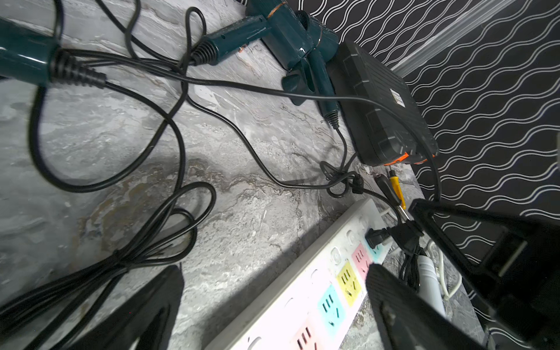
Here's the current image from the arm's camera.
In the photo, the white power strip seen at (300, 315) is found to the right of the gripper.
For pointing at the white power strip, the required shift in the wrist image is down.
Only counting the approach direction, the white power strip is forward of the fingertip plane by 0.038 metres.
